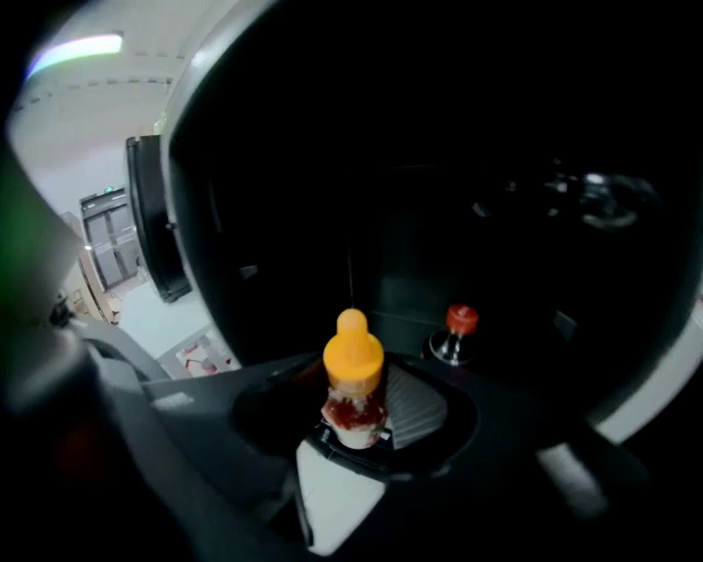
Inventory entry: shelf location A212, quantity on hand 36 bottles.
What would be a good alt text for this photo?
A wrist-camera view of a bottle with an orange top at the gripper, in front of a dark compartment.
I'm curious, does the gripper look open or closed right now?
Closed around an object
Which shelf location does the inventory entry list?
The inventory entry lists shelf location A212.
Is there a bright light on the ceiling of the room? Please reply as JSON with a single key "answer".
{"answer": "yes"}
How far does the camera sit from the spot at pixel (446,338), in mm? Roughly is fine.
152
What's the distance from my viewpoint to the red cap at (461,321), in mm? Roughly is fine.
136
